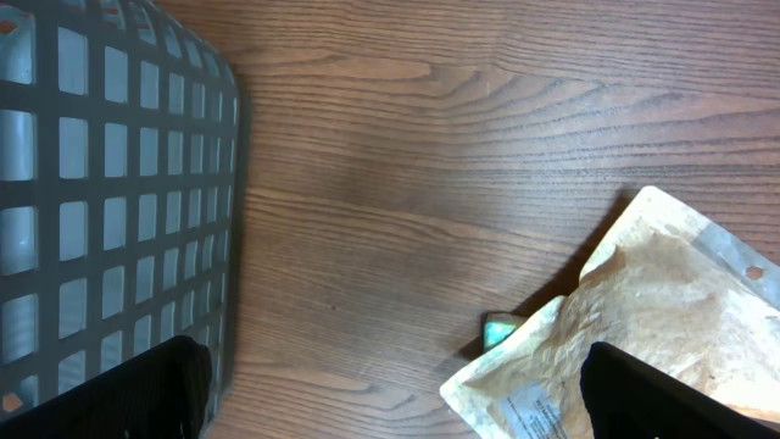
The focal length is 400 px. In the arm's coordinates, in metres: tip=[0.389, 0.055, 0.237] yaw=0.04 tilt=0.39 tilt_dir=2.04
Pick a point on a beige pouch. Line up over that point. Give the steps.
Beige pouch: at (673, 299)
Spot straight below the gripper: (439, 233)
Error right in the picture ≈ 0.144 m
Error up in the picture ≈ -0.026 m
Picture right, in the arm's axes = (cos(yaw), sin(yaw)) = (cos(0.04), sin(0.04)) = (0.999, 0.040)
Picture up, in the arm's axes = (-sin(yaw), cos(yaw)) = (-0.040, 0.999)
Move = error right × picture right + error up × picture up = 0.144 × (0.999, 0.040) + (-0.026) × (-0.040, 0.999) = (0.145, -0.020) m
New position = tip + move = (0.389, 0.055) + (0.145, -0.020) = (0.534, 0.035) m
Length of the move = √(0.145² + (-0.020)²) = 0.146 m
Lined up before moving (within 0.02 m)? 0.146 ≥ 0.02, so no
